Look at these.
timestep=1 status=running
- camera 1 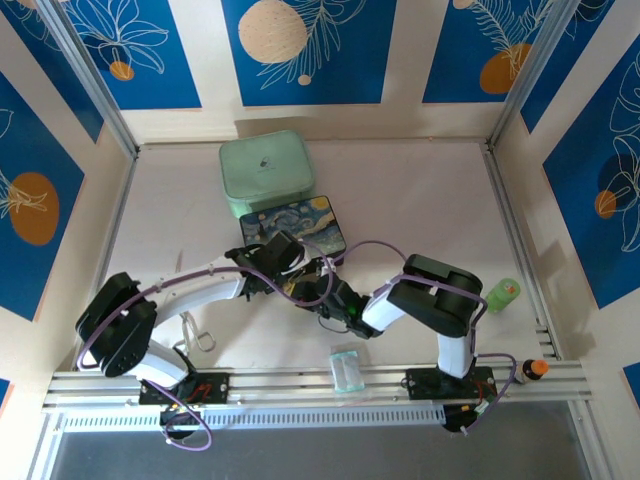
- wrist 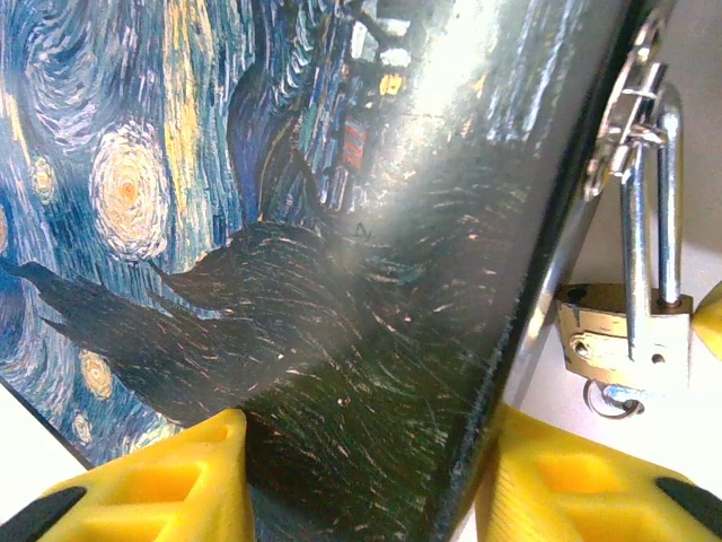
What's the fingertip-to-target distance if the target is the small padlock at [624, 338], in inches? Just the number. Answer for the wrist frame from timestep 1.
2.4

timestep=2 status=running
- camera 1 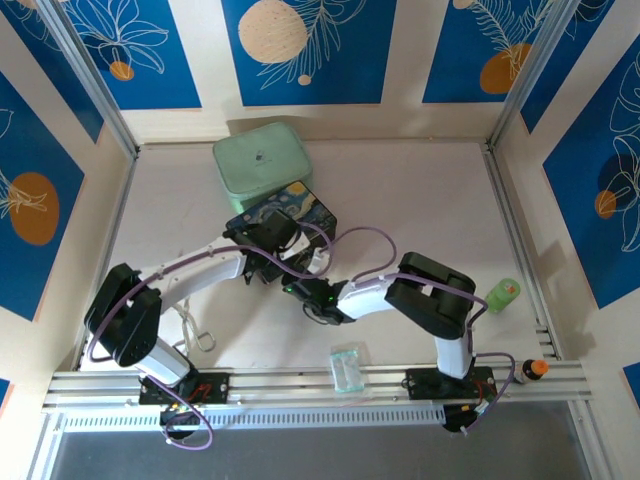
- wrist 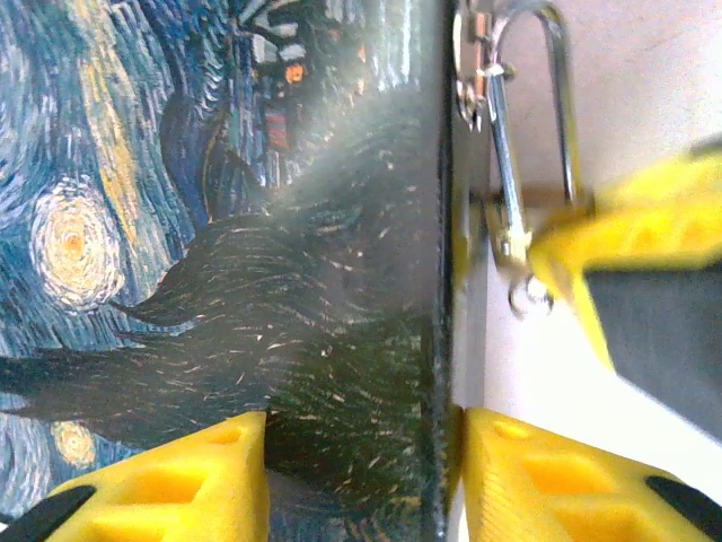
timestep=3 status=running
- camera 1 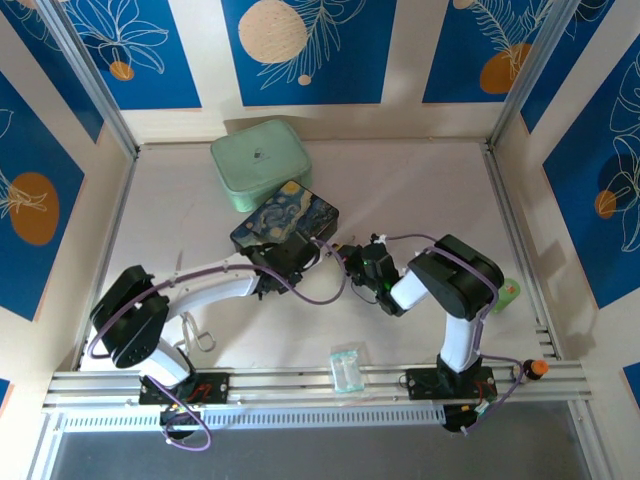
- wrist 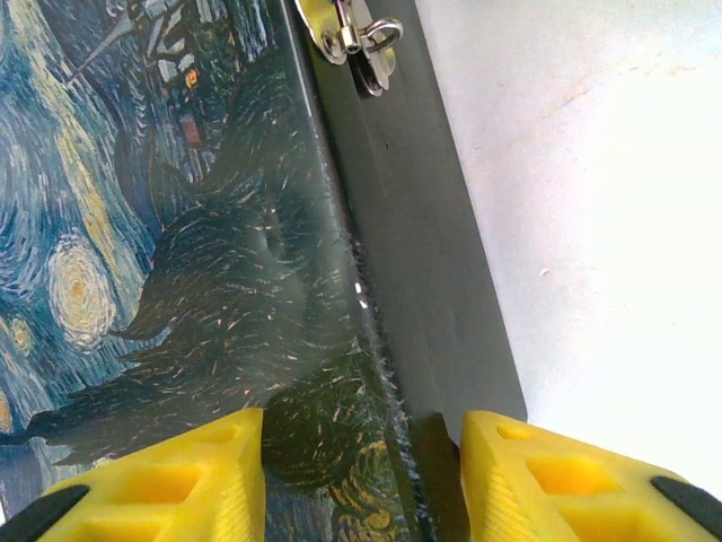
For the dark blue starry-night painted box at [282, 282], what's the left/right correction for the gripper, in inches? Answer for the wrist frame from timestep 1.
left 0.6

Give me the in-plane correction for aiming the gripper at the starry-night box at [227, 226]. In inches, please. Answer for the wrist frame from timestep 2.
left 1.2 and up 1.5

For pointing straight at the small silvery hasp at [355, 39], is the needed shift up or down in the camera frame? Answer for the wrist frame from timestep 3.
up

